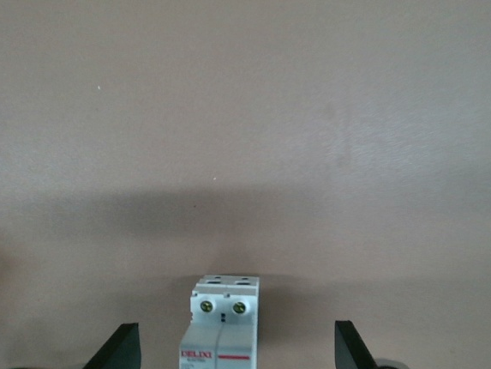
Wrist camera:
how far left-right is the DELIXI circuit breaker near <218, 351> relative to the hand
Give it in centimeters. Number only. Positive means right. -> -0.9
